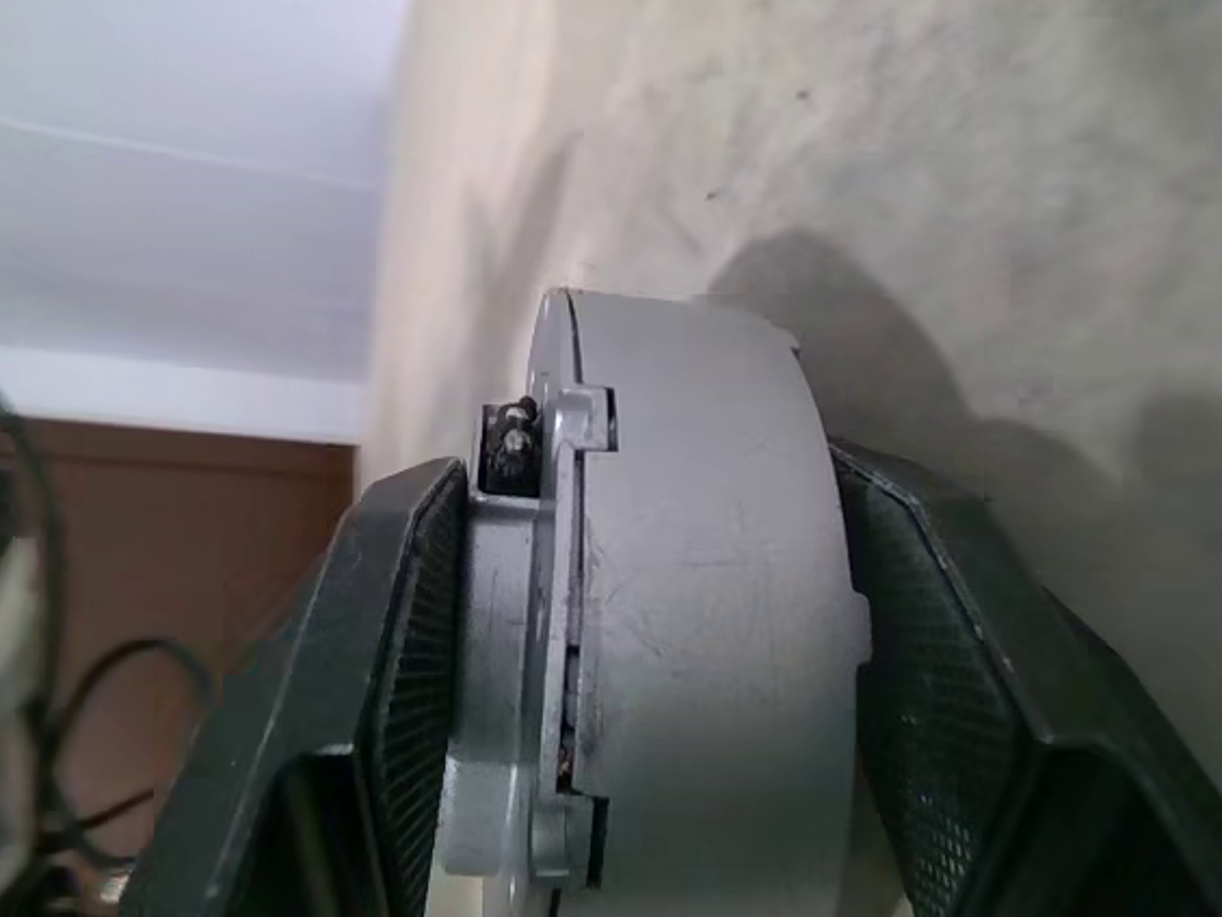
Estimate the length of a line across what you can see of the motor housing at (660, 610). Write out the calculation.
Real size: about 3.8 cm
Edge pixels: (468, 594), (868, 629)
Size in the image = sqrt((868 - 468)^2 + (629 - 594)^2) = 402 px
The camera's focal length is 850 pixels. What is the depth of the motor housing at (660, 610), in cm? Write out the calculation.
Depth = focal length * real size / size in the image = 850 * 3.8 / 402 = 8.0 cm
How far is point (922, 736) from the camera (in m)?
0.070
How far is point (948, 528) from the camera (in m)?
0.072
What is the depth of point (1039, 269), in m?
0.083
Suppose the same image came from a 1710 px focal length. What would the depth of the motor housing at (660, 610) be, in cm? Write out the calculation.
Depth = focal length * real size / size in the image = 1710 * 3.8 / 402 = 16.2 cm
